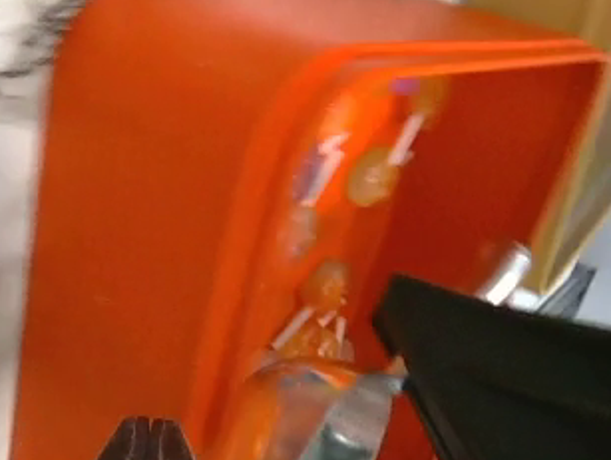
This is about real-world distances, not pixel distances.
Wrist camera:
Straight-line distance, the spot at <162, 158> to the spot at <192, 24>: 2.5cm.
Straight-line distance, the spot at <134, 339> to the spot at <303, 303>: 14.4cm.
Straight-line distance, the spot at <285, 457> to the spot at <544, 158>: 14.2cm.
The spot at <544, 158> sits 28.3cm from the camera.
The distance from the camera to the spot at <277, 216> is 13.4cm.
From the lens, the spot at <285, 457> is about 20.7cm away.
